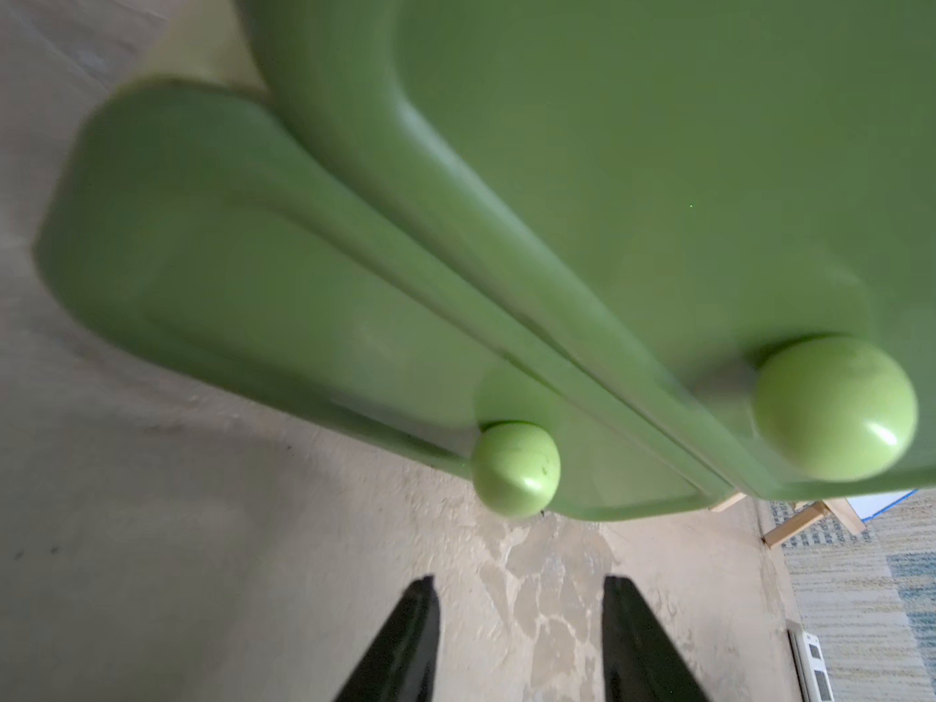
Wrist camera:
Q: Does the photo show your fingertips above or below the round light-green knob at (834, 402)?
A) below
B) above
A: A) below
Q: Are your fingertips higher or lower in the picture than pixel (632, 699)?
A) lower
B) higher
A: B) higher
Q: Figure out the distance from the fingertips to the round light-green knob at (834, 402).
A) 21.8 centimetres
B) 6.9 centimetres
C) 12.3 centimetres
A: B) 6.9 centimetres
